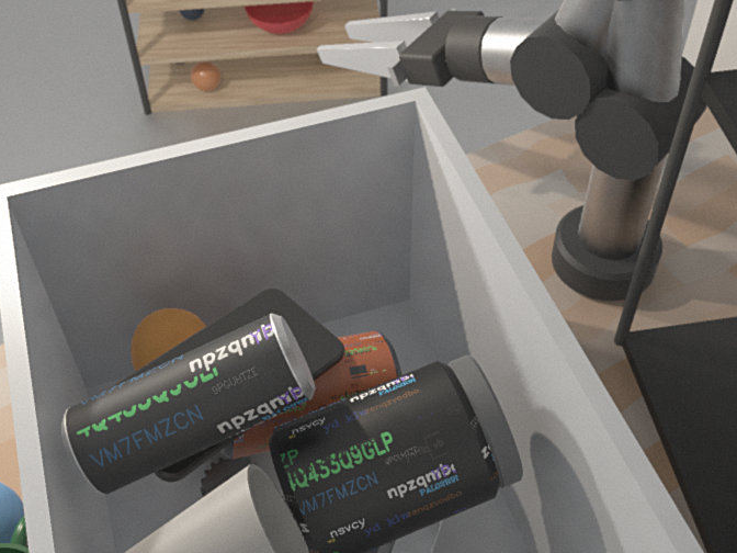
Q1. What distance is there between the jar located at x=395, y=458 and the can located at x=186, y=405? I need it in cm. Round it.
A1. 12

Q2. What depth would a depth sensor at the camera report for the surface at x=44, y=508? I need it in cm. Round it.
A2. 47

Q3. How far away from the viewer does the can located at x=186, y=405 sit? I need it in cm. Round it.
A3. 52

Q4. Which is the more distant of the surface at x=467, y=324 and the surface at x=411, y=535?
A4. surface at x=467, y=324

Q5. Less than 35 cm between the lens and the jar located at x=395, y=458?
A5. Nope.

Q6. Find the depth of the surface at x=670, y=263. I need it in cm. Round it.
A6. 86

